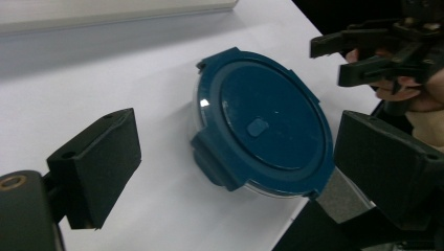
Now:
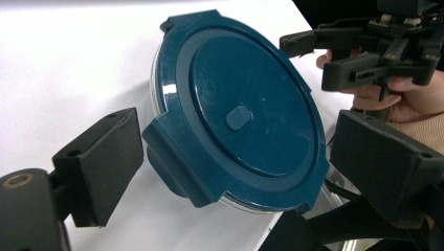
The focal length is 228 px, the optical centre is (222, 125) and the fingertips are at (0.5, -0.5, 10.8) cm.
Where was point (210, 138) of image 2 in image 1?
[236, 143]
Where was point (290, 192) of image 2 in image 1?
[302, 182]
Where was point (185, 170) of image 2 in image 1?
[221, 165]
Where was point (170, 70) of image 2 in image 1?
[205, 97]
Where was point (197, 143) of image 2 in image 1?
[227, 147]
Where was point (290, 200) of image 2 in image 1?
[302, 187]
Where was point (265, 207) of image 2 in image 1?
[280, 191]
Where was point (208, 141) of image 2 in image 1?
[235, 145]
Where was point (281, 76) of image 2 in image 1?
[292, 93]
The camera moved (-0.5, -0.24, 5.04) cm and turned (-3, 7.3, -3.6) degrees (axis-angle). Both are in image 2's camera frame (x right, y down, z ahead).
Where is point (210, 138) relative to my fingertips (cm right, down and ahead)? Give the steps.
In image 1: (236, 143)
Lens distortion: small
Without the rotation = (236, 143) rotated by (3, -7.3, 3.6) degrees = (206, 131)
Parallax in y = 131 - 138 = -7 px, too small to triangulate
Estimated depth ~ 12.3 cm
Right of the camera = (x - centre x) * depth / focal length = (210 - 222) * 12.3 / 228 = -0.6 cm
Down from the camera = (y - centre y) * depth / focal length = (138 - 125) * 12.3 / 228 = 0.7 cm
From the fingertips = (right, down, depth) - fingertips = (-0.6, 0.7, 12.3) - (0.5, -0.5, 10.8) = (-1.1, 1.2, 1.5) cm
Between the fingers? maybe
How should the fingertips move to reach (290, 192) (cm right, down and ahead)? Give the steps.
In image 1: (302, 182)
Lens distortion: small
Without the rotation = (302, 182) rotated by (3, -7.3, 3.6) degrees = (267, 172)
Parallax in x = 267 - 290 = -23 px
Pixels from centre = 267 - 222 = 45 px
Depth = (focal length * move right - pixels from centre * move ahead) / parallax = (228 * (-0.5) - 45 * 5.04) / (-23) = (-114 - 226.8) / (-23) = -340.8 / (-23) = 14.8 cm
Right of the camera = (x - centre x) * depth / focal length = (290 - 222) * 14.8 / 228 = 4.4 cm
Down from the camera = (y - centre y) * depth / focal length = (192 - 125) * 14.8 / 228 = 4.3 cm
From the fingertips = (right, down, depth) - fingertips = (4.4, 4.3, 14.8) - (0.5, -0.5, 10.8) = (3.9, 4.8, 4.0) cm
Between the fingers? no
